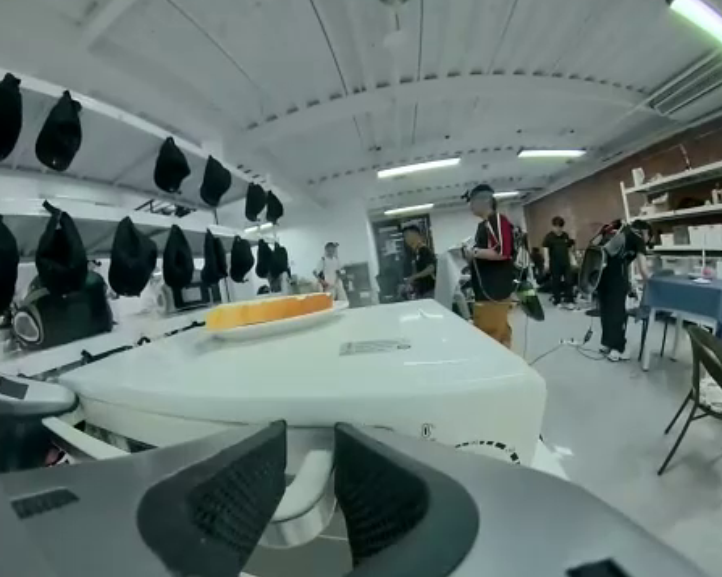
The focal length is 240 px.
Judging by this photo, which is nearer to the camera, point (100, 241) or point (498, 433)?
point (498, 433)

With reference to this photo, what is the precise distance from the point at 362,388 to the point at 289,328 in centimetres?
13.2

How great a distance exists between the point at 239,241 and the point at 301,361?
4.390 feet

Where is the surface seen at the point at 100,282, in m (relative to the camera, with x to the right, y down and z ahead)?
(-0.926, -0.043, 0.585)

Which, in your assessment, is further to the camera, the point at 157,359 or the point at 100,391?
the point at 157,359

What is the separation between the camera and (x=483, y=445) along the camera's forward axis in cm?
11.7

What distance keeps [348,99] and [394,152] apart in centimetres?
168.8

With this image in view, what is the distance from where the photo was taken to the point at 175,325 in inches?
31.03

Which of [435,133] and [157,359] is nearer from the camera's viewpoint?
[157,359]

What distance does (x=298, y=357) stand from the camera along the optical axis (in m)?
0.146

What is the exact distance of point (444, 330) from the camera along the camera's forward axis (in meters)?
0.172

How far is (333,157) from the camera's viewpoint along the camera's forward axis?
3.662 m

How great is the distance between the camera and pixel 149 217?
714 mm

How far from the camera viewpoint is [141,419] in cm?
10.9

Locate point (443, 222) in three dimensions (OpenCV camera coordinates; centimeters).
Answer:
(178.9, -142.2, 525.0)

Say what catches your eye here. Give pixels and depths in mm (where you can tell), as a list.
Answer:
- toast (265, 315): 223 mm
- handle (299, 521)

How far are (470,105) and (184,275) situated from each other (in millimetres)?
3561

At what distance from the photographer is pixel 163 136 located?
78.3 cm
